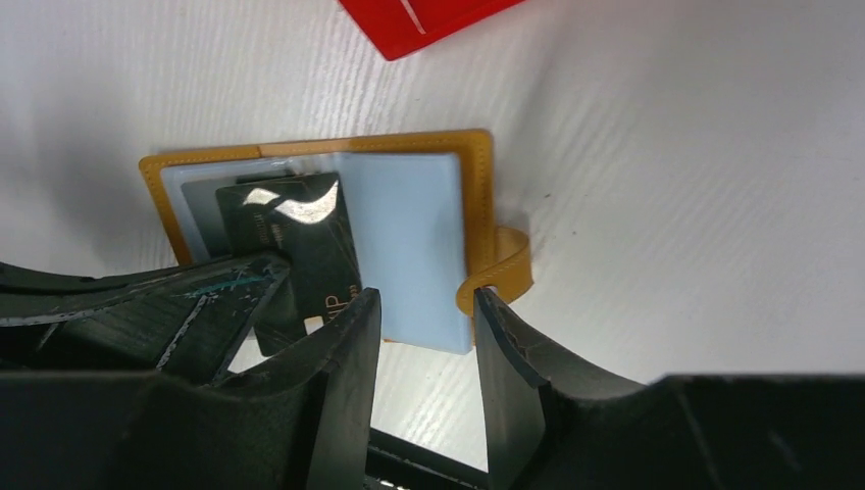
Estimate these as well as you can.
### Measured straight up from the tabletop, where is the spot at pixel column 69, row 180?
0 centimeters.

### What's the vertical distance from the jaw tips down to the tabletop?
6 centimeters.

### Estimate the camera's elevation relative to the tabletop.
18 centimeters.

